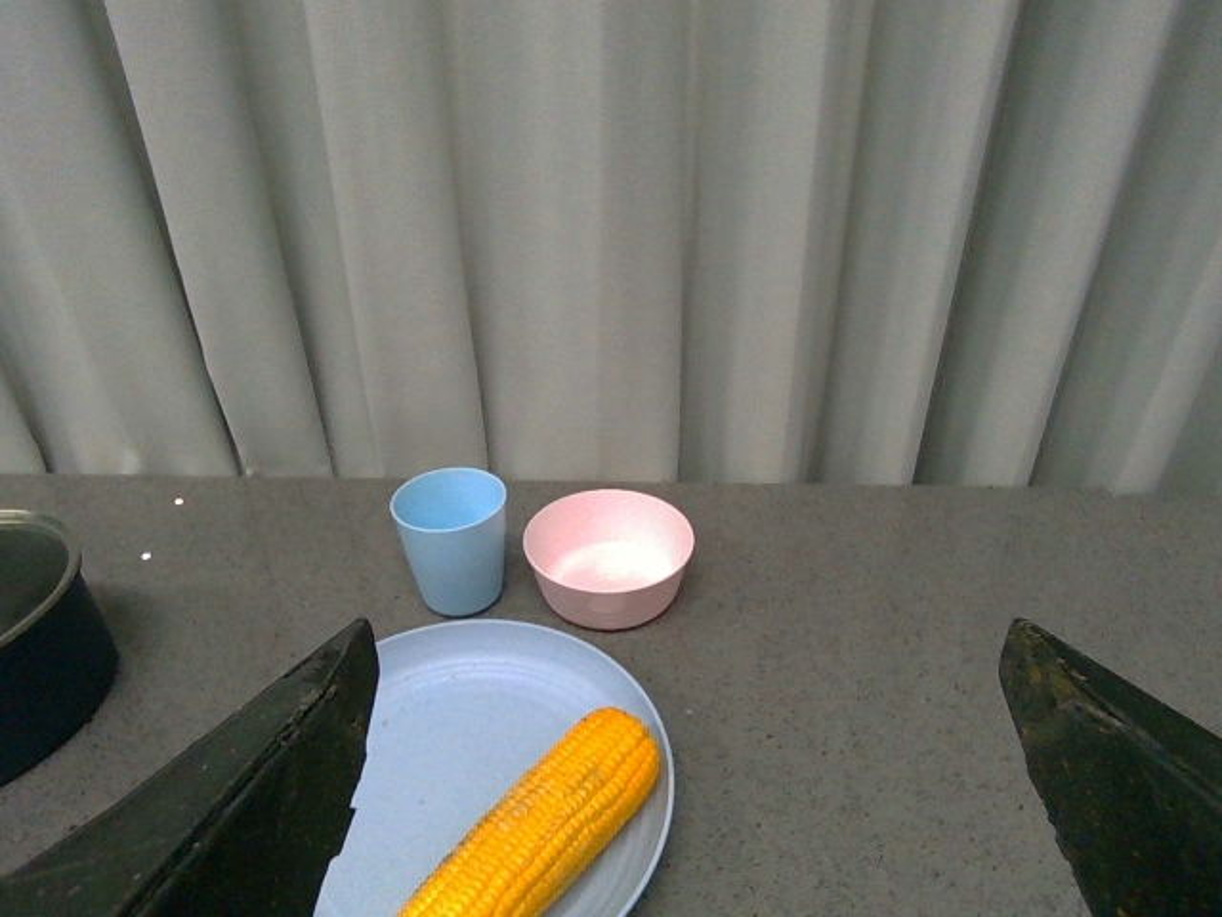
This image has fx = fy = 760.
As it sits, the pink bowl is 0.041 m tall.
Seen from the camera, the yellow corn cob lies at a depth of 0.345 m.
